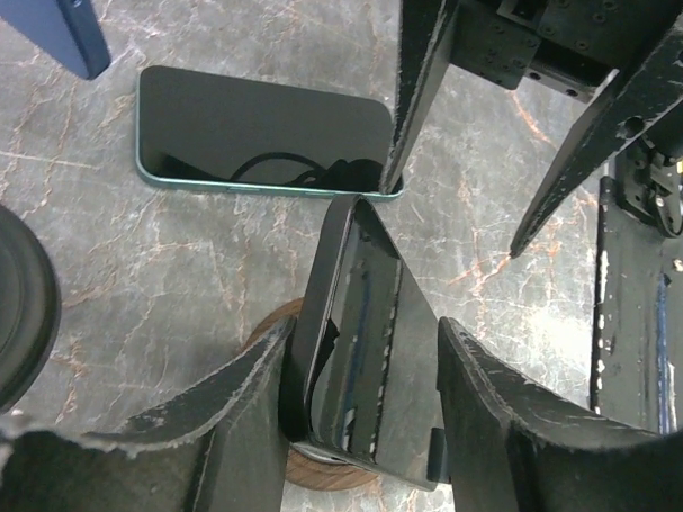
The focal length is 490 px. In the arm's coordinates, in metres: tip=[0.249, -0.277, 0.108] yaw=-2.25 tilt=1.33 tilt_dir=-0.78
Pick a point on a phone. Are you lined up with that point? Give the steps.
Phone: pixel (236, 135)
Where the gripper would land if it went straight down: (370, 331)
Offset right in the picture: about -0.042 m
Offset up in the picture: about 0.129 m
Picture right, in the arm's axes = (cos(yaw), sin(yaw)) = (cos(-2.25), sin(-2.25)) = (-0.628, -0.778)
Picture up, in the arm's axes = (-sin(yaw), cos(yaw)) = (0.778, -0.628)
Move = offset right * picture right + offset up * picture up = -0.042 * (-0.628, -0.778) + 0.129 * (0.778, -0.628) = (0.127, -0.048) m
Goal = tip + move = (0.249, -0.277) + (0.127, -0.048) = (0.376, -0.325) m
Distance to move = sqrt(0.127^2 + (-0.048)^2) = 0.136 m
Lined up (within 0.02 m)? 0.136 >= 0.02, so no
